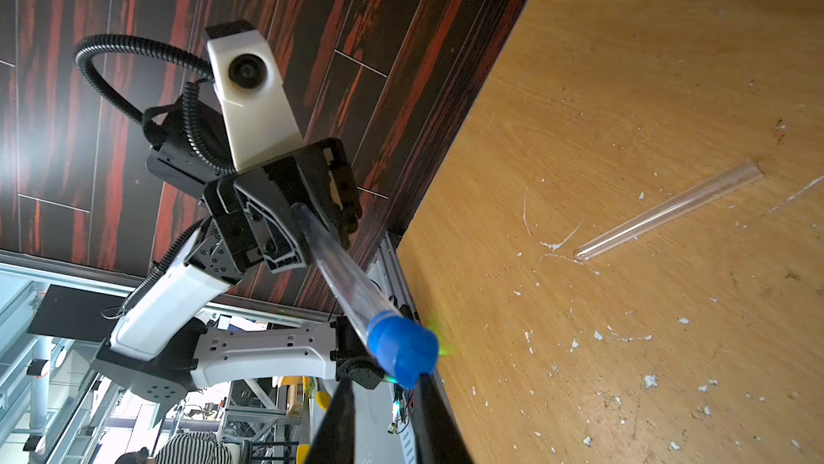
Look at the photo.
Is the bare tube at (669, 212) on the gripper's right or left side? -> right
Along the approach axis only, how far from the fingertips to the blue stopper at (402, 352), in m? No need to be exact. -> 0.01
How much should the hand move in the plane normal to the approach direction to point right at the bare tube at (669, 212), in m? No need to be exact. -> right by 0.25 / down by 0.05
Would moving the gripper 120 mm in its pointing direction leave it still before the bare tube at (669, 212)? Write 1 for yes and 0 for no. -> 1
